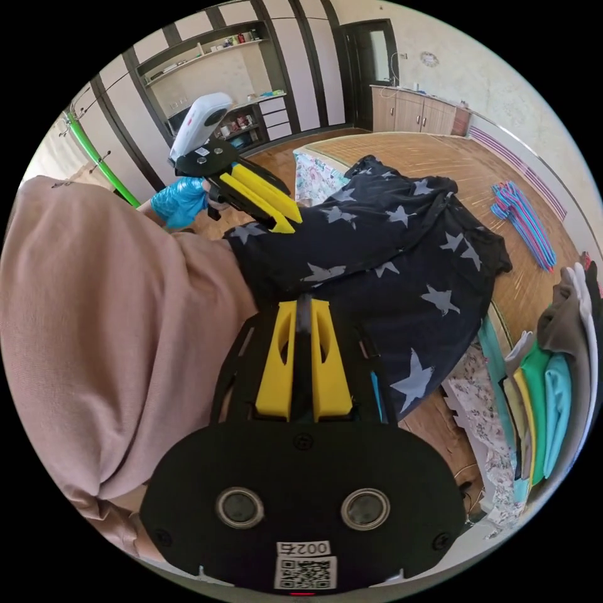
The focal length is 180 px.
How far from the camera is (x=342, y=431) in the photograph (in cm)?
4.7

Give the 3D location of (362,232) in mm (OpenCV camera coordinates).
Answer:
(163, -206, 450)

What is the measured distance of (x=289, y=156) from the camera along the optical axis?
2.480 metres

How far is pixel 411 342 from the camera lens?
0.278m

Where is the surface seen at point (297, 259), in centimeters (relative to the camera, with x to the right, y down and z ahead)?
(-1.3, -10.0, 36.2)

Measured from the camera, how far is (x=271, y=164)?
7.963 feet

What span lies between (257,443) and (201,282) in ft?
0.787

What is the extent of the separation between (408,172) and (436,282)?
2.266 ft

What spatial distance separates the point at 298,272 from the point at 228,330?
7.41 inches

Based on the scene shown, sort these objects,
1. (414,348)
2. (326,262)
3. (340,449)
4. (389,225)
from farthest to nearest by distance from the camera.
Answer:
(389,225), (326,262), (414,348), (340,449)

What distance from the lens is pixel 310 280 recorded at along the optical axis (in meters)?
0.346

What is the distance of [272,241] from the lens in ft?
1.251

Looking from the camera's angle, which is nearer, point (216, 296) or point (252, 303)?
point (216, 296)

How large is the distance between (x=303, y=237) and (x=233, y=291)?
223mm

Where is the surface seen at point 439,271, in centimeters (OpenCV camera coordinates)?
(37.9, -9.9, 39.9)

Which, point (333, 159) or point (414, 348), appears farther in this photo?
point (333, 159)

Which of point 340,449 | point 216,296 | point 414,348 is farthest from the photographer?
point 414,348

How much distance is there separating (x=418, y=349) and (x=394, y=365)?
0.062m

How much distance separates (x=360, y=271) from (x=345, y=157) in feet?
2.754

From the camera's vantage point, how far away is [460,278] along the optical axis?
382mm

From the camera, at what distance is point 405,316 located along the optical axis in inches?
12.24

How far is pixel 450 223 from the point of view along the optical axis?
16.80 inches

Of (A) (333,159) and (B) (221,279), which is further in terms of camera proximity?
(A) (333,159)
